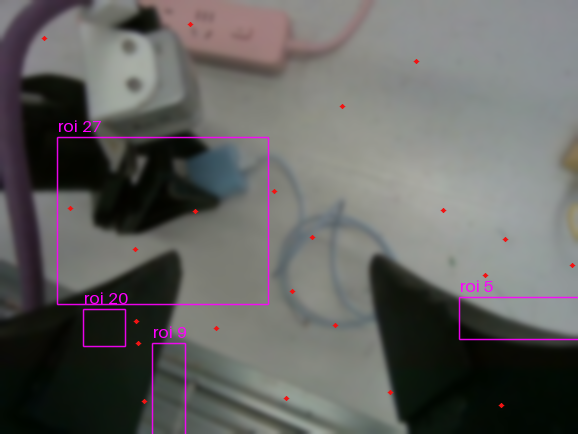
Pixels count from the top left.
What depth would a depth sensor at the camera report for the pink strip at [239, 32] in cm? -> 29.5
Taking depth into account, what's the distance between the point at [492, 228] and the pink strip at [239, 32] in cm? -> 26.6
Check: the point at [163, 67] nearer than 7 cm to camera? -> No
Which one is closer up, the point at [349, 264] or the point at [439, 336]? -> point at [439, 336]
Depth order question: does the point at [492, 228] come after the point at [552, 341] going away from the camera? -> Yes
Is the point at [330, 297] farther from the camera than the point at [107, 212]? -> Yes
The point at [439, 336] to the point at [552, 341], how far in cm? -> 2.6
